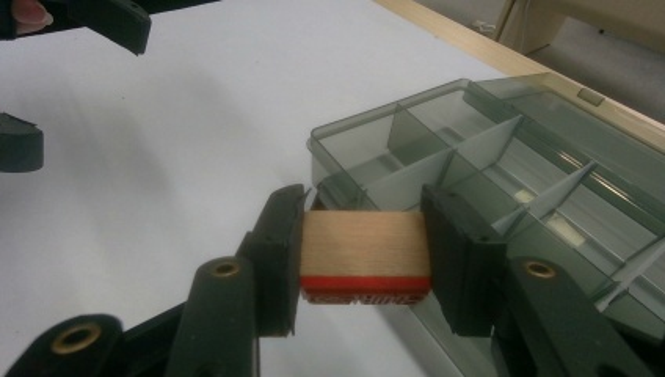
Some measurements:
[request] Which one is farther, camera-wise: the spot at <80, 237> or the spot at <397, 346>?
[reply] My answer is the spot at <80, 237>.
[request] Depth check: is the spot at <135, 231> in front of the spot at <571, 90> from the camera's point of view?
[reply] Yes
[request] How far is the spot at <85, 33> from me, looking through this camera in mm? No need to be exact.
[reply] The spot at <85, 33> sits about 332 millimeters away.
[request] What is the distance between the camera and the spot at <501, 223> in mm? No need to be exact.
[reply] 161 millimeters or so.
[request] Where along the depth axis is the spot at <90, 38>, counting from the camera in mm? No need to be exact.
[reply] I'd say 327 millimeters.
[request] What's the length of the vector from the spot at <90, 38> to the spot at <501, 223> in mm? No need to be exact.
[reply] roughly 390 millimeters
